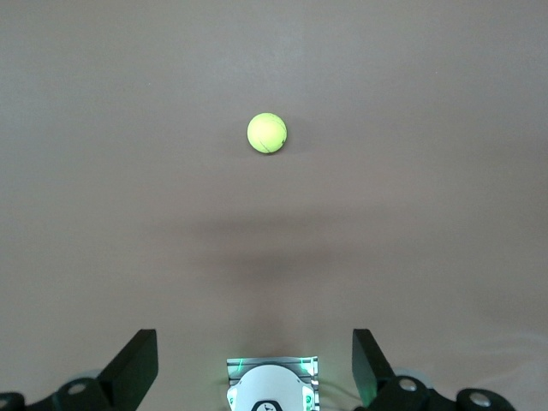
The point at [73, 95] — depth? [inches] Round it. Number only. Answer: 23
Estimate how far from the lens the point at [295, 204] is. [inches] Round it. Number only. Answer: 24
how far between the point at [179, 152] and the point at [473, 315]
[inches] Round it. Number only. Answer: 26
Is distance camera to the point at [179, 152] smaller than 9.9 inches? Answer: No.
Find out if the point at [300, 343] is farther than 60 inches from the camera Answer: No.
